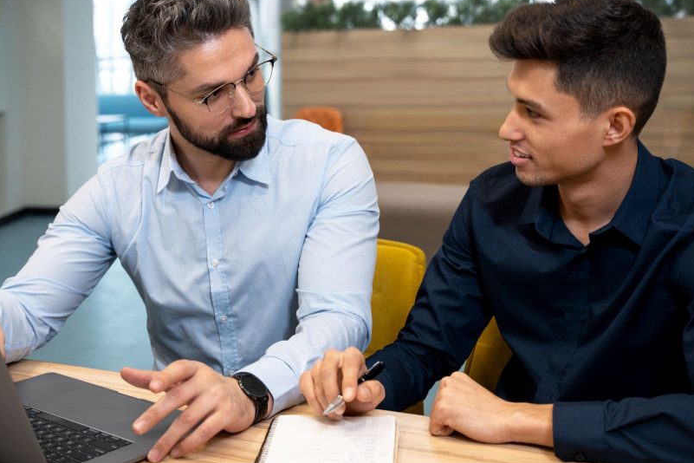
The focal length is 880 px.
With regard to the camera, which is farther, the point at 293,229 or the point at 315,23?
the point at 315,23

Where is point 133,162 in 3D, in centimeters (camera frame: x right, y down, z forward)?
(-49, -16, 200)

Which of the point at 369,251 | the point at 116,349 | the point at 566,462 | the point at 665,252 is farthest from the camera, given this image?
the point at 116,349

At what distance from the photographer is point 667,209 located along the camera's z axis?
5.23 ft

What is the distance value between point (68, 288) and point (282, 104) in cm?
275

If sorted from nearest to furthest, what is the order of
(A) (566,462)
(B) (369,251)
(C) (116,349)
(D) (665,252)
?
(A) (566,462) → (D) (665,252) → (B) (369,251) → (C) (116,349)

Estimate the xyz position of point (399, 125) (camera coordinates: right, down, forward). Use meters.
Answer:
(0.26, -0.53, 4.42)

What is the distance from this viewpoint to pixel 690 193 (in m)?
1.61

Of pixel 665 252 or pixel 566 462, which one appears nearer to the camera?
pixel 566 462

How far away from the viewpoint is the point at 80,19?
4835 millimetres

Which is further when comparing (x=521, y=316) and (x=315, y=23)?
(x=315, y=23)

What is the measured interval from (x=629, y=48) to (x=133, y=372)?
1.04 metres

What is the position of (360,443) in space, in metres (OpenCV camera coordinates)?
(0.02, 0.30, 1.28)

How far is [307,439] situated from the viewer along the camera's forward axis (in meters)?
1.29

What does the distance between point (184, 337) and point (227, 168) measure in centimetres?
40

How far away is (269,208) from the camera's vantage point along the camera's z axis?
1.91 metres

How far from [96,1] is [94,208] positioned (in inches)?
126

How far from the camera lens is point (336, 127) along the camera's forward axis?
4.50m

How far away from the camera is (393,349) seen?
1729 millimetres

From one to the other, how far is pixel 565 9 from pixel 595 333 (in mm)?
593

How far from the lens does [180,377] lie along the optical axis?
1314 millimetres

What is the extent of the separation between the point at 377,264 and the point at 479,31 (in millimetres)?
2510

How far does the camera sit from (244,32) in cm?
189
